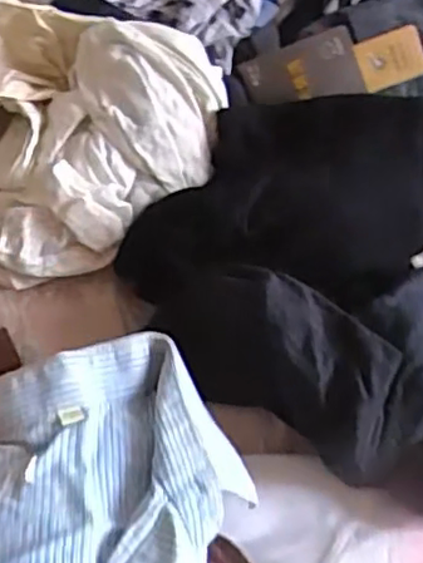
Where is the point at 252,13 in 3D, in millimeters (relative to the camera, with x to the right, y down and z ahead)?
(30, -194, 528)

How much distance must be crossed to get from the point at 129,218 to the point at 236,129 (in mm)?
93

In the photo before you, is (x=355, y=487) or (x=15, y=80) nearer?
(x=355, y=487)

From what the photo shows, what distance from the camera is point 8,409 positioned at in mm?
387

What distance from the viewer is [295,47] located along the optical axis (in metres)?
0.520

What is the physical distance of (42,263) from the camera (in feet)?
1.609

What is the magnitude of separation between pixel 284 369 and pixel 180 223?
4.57 inches

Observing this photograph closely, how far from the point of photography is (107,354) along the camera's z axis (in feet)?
1.344

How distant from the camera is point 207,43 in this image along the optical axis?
0.523m

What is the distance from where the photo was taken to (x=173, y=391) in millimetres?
402

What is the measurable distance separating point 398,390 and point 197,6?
0.292 meters

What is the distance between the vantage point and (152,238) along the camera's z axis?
48.3 centimetres

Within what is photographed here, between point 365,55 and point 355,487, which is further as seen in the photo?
point 365,55

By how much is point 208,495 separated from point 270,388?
99mm

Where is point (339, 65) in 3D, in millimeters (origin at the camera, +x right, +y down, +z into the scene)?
(90, -152, 517)

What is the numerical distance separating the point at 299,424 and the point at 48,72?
295 mm

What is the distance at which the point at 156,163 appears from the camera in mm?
497

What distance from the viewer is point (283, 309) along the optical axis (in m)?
0.412

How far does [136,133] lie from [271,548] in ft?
0.857

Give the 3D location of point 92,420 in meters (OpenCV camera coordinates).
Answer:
(-0.059, 0.068, 0.386)
